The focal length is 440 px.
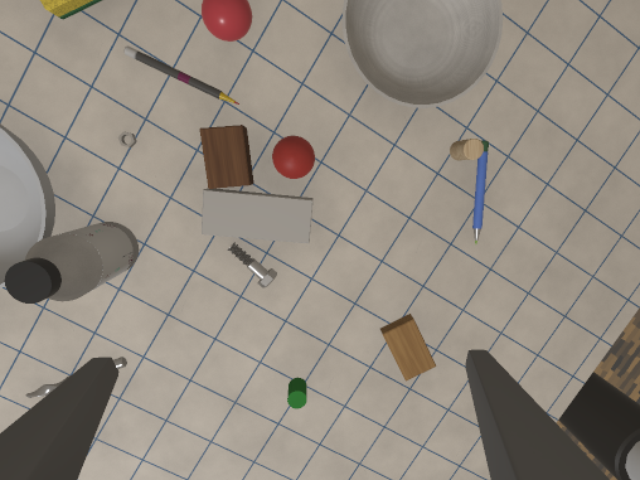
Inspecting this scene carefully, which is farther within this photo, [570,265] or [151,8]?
[570,265]

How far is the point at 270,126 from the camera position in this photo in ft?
1.42

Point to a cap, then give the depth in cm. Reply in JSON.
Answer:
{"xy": [297, 393], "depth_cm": 44.8}

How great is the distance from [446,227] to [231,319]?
0.801 feet

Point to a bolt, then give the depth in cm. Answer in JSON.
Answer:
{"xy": [255, 266], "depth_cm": 44.0}

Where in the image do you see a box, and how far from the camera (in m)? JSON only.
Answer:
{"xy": [256, 216], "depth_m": 0.419}

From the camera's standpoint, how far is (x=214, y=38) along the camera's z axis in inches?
16.51

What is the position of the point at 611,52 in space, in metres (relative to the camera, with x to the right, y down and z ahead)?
(0.293, -0.188, 0.431)

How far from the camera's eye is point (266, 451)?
0.49 metres

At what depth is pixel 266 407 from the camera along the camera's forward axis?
0.48 meters

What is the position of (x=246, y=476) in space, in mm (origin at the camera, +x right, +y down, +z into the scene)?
(-82, 266, 494)

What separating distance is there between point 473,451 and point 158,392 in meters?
0.36

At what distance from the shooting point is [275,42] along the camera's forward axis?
1.382 feet

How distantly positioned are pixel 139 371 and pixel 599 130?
0.54 m

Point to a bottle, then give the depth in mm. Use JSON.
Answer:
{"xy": [72, 263], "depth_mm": 341}

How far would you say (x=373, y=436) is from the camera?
0.49 meters

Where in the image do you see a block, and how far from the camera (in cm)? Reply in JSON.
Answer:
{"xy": [227, 156], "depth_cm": 40.4}

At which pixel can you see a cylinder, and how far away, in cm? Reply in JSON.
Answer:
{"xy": [466, 149], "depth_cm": 40.1}

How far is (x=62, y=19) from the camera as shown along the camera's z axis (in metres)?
0.41

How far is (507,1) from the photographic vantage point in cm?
42.1

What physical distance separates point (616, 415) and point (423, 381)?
0.26 metres
